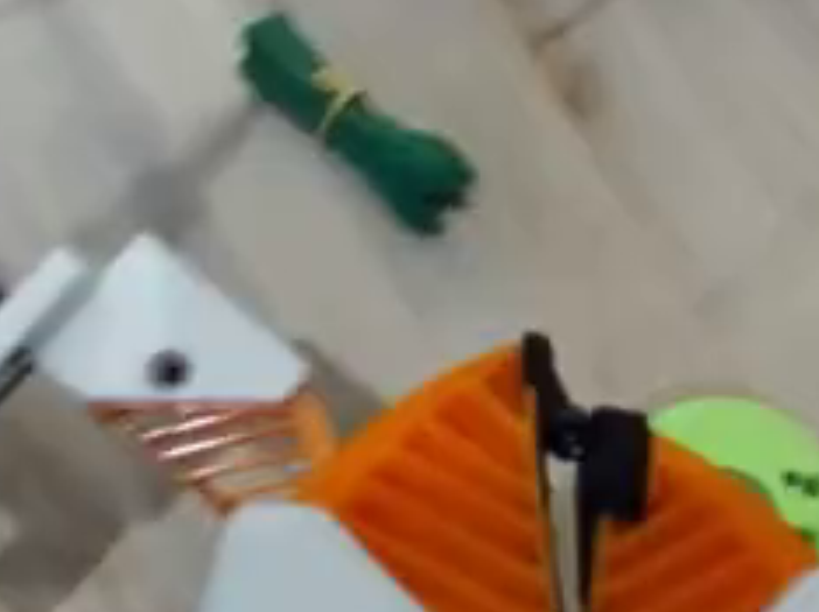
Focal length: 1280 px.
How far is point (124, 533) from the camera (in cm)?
46.6
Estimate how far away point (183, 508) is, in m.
0.468
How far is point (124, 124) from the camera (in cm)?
48.5
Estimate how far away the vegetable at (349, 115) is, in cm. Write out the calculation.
Real size ≈ 10.2 cm
Edge pixels: (245, 23), (458, 211)
Size in the image = √((458 - 245)² + (211 - 23)²) = 284 px
Distance = focal length · real size / size in the image = 1280 · 10.2 / 284 = 46.0 cm
